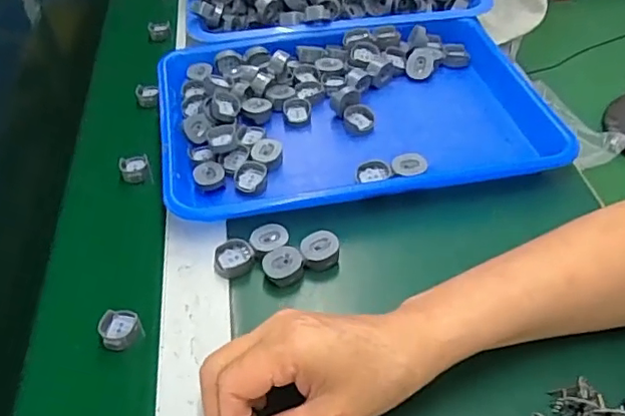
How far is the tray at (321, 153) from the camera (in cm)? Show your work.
Opposite edges: (162, 200), (578, 140)
Physical span ≈ 38.4 cm
Span in pixels = √((578 - 162)² + (200 - 140)²) = 420 px
Focal length ≈ 580 px
Distance from the camera = focal length × physical span / span in pixels = 580 × 38.4 / 420 = 53.0 cm
